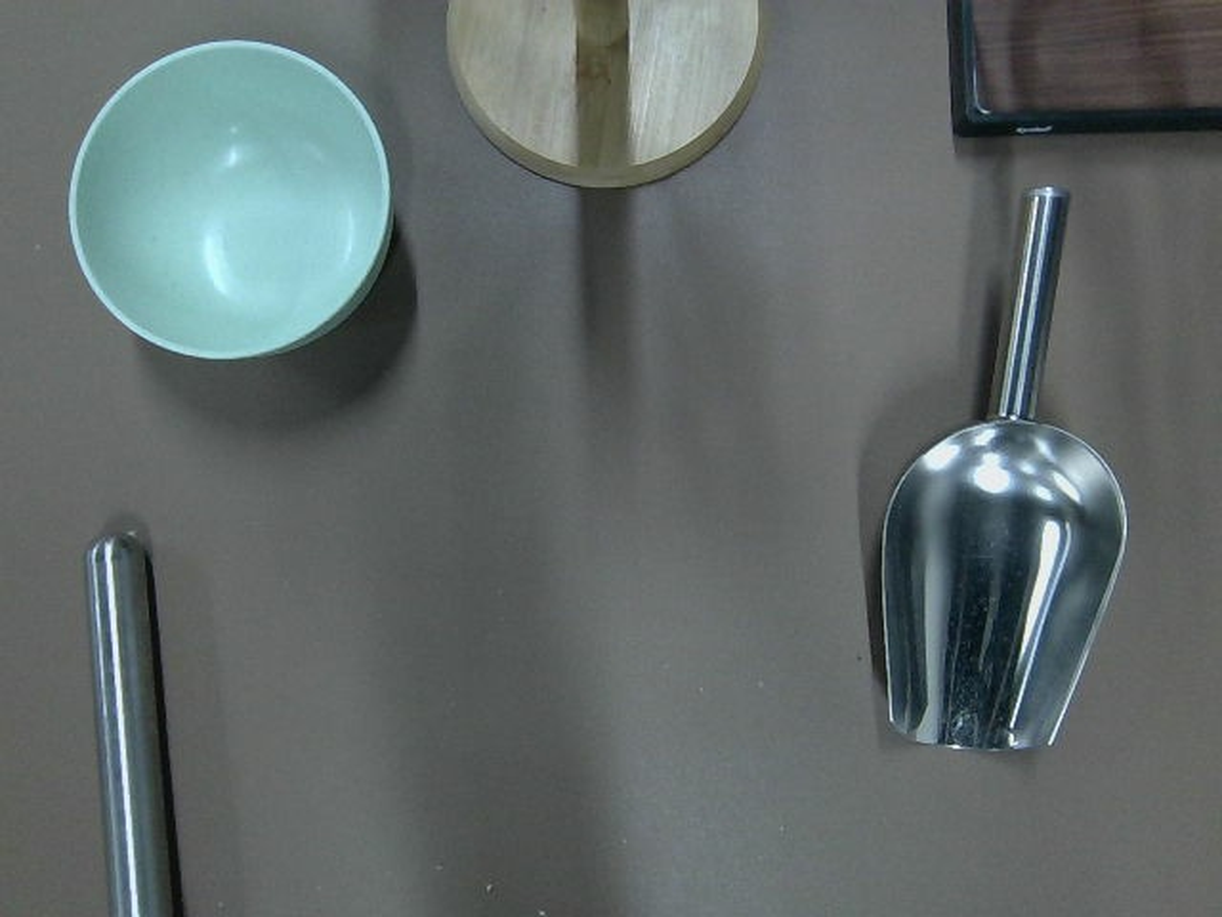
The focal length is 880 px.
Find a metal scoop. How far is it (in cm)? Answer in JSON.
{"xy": [1003, 533], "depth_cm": 36.7}
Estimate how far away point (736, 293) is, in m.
0.407
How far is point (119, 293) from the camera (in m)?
0.368
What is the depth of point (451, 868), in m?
0.396
